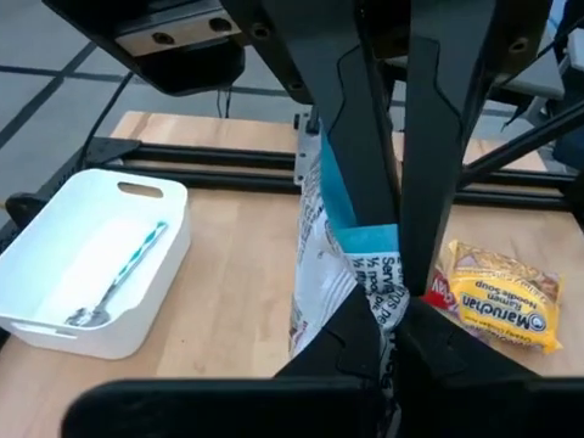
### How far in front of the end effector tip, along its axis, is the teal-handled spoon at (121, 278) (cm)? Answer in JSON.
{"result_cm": 30.6}

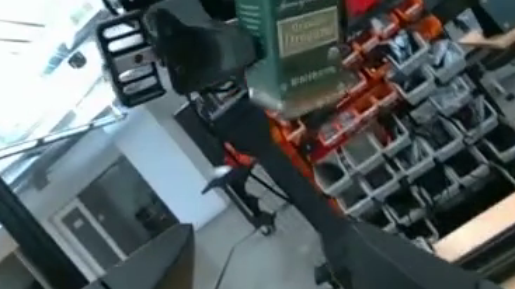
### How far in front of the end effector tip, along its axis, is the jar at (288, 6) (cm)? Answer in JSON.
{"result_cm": 14.1}

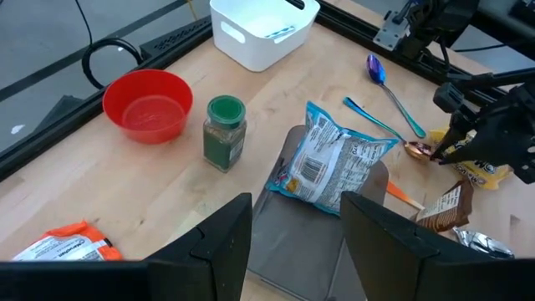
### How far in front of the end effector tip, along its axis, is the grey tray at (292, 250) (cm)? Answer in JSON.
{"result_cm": 18.4}

